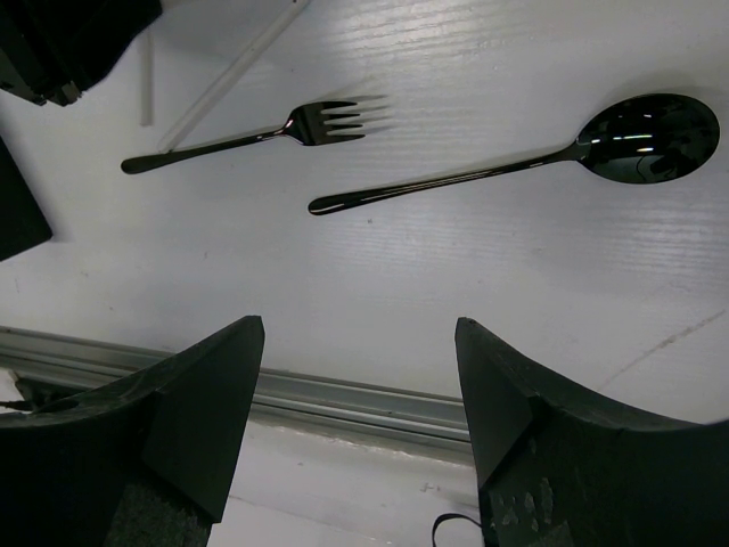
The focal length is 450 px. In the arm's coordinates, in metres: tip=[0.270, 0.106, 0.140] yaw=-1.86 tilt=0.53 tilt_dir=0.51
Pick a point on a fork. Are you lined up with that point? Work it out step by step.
Fork: at (310, 125)
Going straight down, the gripper lands at: (453, 203)
Error right in the picture ≈ -0.086 m
Error up in the picture ≈ 0.036 m
Picture right, in the arm's axes = (cos(yaw), sin(yaw)) = (cos(-1.86), sin(-1.86)) = (-0.285, -0.958)
Picture up, in the arm's axes = (-sin(yaw), cos(yaw)) = (0.958, -0.285)
Move = error right × picture right + error up × picture up = -0.086 × (-0.285, -0.958) + 0.036 × (0.958, -0.285) = (0.059, 0.072) m
Goal = tip + move = (0.270, 0.106) + (0.059, 0.072) = (0.329, 0.178) m
Length of the move = √(0.059² + 0.072²) = 0.093 m
Lined up (within 0.02 m)? 0.093 ≥ 0.02, so no
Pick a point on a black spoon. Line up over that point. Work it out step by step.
Black spoon: at (649, 139)
Going straight down, the gripper lands at: (453, 203)
Error right in the picture ≈ 0.084 m
Error up in the picture ≈ 0.047 m
Picture right, in the arm's axes = (cos(yaw), sin(yaw)) = (cos(-1.86), sin(-1.86)) = (-0.285, -0.958)
Picture up, in the arm's axes = (-sin(yaw), cos(yaw)) = (0.958, -0.285)
Move = error right × picture right + error up × picture up = 0.084 × (-0.285, -0.958) + 0.047 × (0.958, -0.285) = (0.021, -0.094) m
Goal = tip + move = (0.270, 0.106) + (0.021, -0.094) = (0.291, 0.012) m
Length of the move = √(0.021² + (-0.094)²) = 0.096 m
Already lined up (within 0.02 m)? 0.096 ≥ 0.02, so no
